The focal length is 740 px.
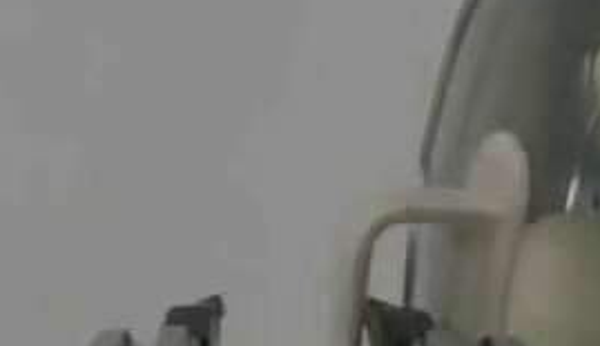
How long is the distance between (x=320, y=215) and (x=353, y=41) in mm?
127

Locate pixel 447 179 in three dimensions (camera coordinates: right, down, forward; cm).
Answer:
(6.2, 0.3, 31.4)

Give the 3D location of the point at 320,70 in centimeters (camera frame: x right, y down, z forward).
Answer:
(1.4, -7.3, 51.7)

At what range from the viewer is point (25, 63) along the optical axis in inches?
19.43

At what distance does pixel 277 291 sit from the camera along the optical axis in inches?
21.33

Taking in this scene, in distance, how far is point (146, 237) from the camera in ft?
1.719

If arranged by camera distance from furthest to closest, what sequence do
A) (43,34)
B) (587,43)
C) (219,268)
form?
1. (219,268)
2. (43,34)
3. (587,43)

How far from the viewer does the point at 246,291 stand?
53.9 centimetres

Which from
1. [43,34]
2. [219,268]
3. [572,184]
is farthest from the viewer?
[219,268]

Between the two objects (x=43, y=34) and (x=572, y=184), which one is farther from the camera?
(x=43, y=34)

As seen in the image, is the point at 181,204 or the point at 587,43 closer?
the point at 587,43

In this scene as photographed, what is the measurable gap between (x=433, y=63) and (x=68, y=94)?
258 millimetres

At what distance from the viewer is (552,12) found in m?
0.265

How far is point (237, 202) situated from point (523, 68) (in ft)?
0.926

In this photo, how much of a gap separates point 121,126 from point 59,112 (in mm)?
44

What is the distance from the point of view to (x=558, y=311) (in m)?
0.292

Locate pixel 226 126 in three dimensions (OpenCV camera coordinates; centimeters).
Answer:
(-5.2, -3.3, 51.6)

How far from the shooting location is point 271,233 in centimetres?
53.4

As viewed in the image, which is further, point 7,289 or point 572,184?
point 7,289

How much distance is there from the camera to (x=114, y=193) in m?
0.516

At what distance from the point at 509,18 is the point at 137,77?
0.988 ft

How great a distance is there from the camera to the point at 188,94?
510 mm
